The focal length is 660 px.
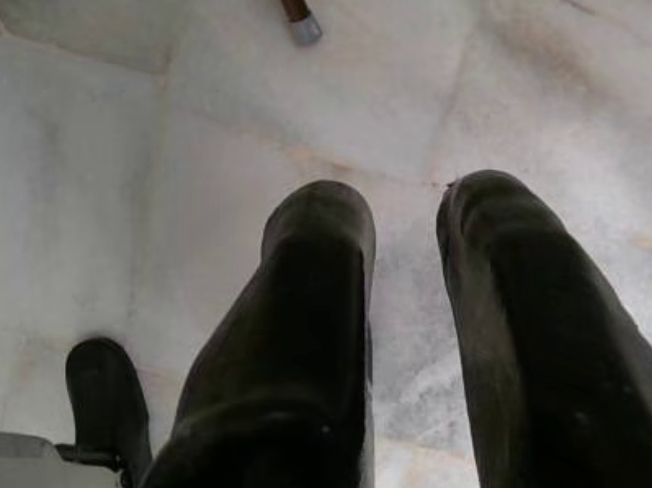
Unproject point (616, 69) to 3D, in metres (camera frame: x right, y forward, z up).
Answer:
(0.283, 0.619, 0.170)

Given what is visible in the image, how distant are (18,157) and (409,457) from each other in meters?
0.50

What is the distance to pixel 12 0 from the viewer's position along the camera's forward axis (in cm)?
69.6

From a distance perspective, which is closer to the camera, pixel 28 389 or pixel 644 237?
pixel 644 237

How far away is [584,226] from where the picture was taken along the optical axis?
628 millimetres

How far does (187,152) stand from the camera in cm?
67.4

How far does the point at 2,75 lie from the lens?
700mm

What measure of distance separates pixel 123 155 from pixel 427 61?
0.32 meters

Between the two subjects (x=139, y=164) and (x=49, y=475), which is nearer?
(x=49, y=475)

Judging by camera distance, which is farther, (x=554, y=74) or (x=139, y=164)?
(x=139, y=164)

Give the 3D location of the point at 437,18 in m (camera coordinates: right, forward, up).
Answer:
(0.109, 0.640, 0.220)

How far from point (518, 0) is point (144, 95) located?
1.250ft

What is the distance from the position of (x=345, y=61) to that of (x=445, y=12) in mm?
108

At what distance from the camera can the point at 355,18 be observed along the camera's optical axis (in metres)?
0.65

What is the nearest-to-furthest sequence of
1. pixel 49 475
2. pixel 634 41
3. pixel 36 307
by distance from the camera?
1. pixel 49 475
2. pixel 634 41
3. pixel 36 307

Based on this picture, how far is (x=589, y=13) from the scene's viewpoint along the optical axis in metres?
0.62

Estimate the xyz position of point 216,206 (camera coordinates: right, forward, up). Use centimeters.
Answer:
(-10.8, 67.2, 3.7)

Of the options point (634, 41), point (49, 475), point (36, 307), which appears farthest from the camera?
point (36, 307)

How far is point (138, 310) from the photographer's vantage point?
2.249ft

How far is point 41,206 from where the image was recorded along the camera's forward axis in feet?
2.29

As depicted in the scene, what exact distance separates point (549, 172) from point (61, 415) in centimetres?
55.8

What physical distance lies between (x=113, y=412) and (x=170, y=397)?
0.185ft

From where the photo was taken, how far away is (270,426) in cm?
9.1
